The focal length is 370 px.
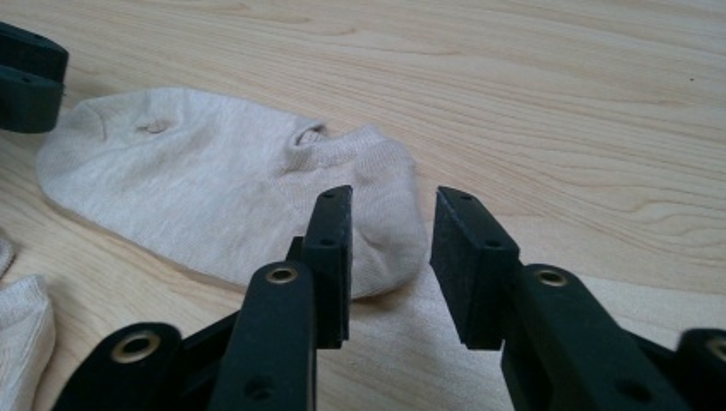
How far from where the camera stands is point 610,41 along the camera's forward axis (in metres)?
0.217

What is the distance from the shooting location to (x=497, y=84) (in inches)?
7.69

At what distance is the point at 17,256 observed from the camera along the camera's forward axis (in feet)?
0.472

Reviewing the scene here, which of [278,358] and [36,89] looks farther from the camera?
[36,89]

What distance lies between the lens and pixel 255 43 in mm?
224

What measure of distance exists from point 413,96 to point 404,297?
10.8 centimetres

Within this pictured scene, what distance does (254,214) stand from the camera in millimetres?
142

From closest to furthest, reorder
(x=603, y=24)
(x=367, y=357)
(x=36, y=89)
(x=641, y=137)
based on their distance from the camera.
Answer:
1. (x=367, y=357)
2. (x=36, y=89)
3. (x=641, y=137)
4. (x=603, y=24)

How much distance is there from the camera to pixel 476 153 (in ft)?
0.548

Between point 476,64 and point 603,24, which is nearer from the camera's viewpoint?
point 476,64

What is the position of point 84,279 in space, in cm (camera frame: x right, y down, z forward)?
(-10.3, 2.8, 13.7)

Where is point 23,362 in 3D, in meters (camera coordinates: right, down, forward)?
(-0.100, 0.047, 0.110)

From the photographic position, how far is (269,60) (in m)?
0.214

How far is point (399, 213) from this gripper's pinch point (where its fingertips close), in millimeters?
13

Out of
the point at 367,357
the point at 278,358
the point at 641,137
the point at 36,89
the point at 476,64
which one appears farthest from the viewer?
the point at 476,64

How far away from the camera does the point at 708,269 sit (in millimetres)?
133

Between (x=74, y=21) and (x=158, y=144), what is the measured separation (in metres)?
0.161

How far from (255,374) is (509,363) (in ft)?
0.155

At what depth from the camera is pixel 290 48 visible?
0.220 meters

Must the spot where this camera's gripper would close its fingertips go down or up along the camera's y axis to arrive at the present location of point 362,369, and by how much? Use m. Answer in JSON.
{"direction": "down", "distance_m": 0.045}

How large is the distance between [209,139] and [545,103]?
0.164 meters

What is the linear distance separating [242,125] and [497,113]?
123mm

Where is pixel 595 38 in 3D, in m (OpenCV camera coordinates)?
(0.138, -0.099, 0.219)

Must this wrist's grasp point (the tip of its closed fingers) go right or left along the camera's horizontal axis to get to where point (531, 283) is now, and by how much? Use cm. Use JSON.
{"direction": "right", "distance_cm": 2.1}

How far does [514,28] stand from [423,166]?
0.426 ft

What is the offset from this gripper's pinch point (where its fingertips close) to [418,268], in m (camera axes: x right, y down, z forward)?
(0.009, 0.014, 0.008)

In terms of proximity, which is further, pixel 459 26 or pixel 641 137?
pixel 459 26
